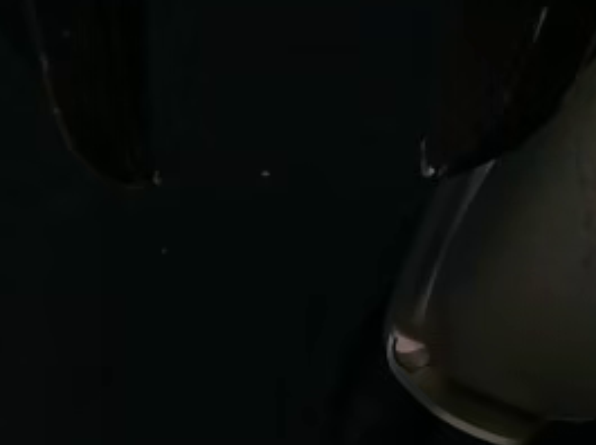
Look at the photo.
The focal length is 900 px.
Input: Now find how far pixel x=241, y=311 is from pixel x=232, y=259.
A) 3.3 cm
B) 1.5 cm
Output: A
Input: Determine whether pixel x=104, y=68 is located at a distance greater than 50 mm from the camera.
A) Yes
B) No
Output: A
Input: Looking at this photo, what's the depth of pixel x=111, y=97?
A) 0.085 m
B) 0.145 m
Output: A
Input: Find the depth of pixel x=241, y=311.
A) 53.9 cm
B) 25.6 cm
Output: A
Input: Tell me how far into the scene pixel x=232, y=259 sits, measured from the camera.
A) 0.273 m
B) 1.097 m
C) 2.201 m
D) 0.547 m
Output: D
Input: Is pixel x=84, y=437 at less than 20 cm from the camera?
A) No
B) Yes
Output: A
